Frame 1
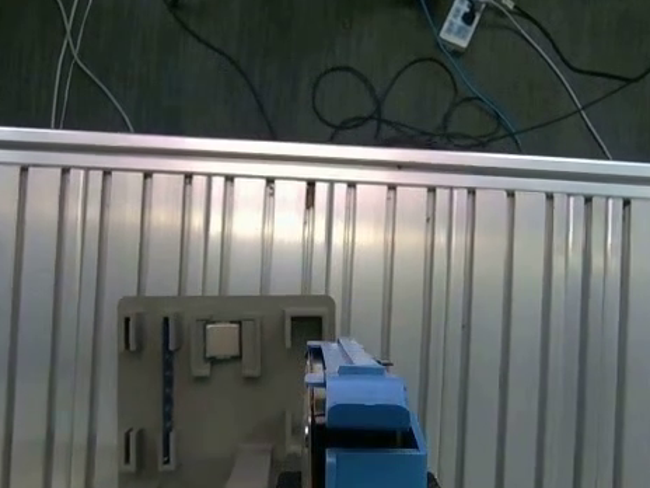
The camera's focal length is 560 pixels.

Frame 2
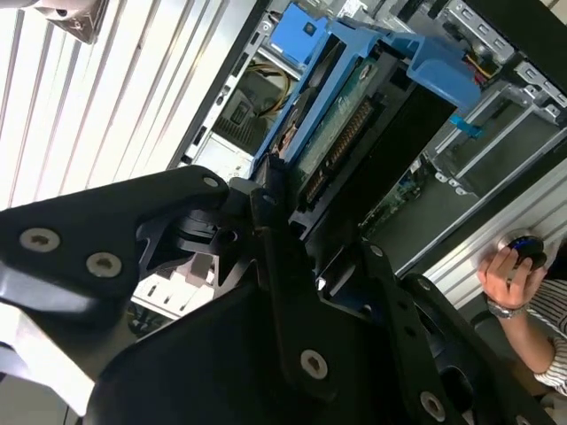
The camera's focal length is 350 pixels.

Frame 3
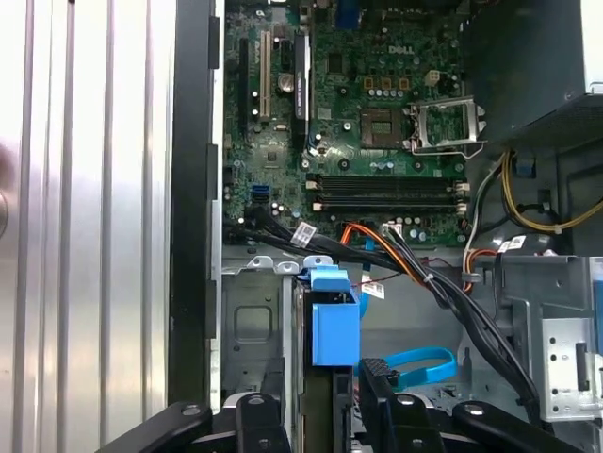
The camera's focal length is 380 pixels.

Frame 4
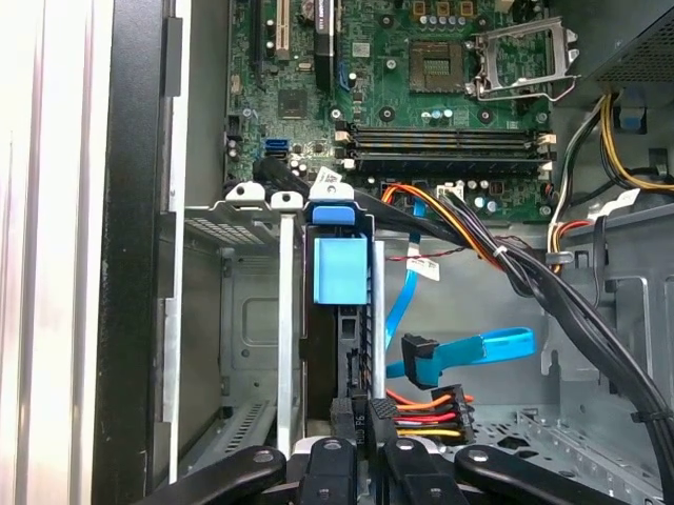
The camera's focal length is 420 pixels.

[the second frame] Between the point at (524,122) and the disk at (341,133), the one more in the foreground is the disk at (341,133).
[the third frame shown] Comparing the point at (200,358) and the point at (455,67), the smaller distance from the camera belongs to the point at (200,358).
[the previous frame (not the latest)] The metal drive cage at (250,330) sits 0.367 meters from the camera.
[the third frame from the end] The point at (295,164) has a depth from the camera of 0.154 meters.
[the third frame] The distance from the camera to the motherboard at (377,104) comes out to 0.376 meters.
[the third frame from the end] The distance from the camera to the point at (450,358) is 0.099 meters.
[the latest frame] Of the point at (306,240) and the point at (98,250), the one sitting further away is the point at (98,250).
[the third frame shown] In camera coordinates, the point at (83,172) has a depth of 0.372 meters.
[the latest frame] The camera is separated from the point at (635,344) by 0.229 meters.
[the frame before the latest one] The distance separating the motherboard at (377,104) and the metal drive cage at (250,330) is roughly 0.259 meters.
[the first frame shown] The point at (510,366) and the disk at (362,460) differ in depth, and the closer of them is the disk at (362,460).
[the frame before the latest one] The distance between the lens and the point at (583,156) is 0.362 meters.
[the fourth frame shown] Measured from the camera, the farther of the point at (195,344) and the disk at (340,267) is the point at (195,344).
